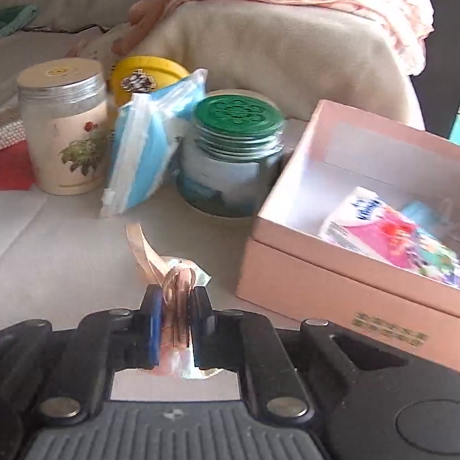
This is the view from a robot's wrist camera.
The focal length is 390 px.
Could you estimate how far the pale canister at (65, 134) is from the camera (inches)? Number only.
11.3
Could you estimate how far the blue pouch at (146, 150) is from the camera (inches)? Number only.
10.6
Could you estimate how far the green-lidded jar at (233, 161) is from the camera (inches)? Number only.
10.1
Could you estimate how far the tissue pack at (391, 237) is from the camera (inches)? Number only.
9.2
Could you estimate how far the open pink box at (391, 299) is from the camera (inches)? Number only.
7.0
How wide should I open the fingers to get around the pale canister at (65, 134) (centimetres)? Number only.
6.8
